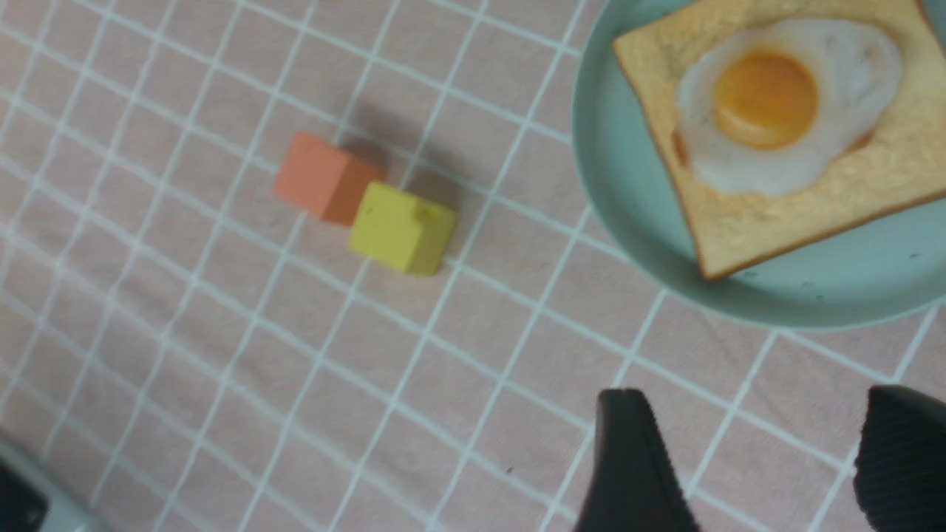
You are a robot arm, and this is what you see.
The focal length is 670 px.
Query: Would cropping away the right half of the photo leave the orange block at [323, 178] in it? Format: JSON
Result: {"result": "yes"}
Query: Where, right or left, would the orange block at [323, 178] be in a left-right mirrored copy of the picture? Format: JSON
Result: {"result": "right"}
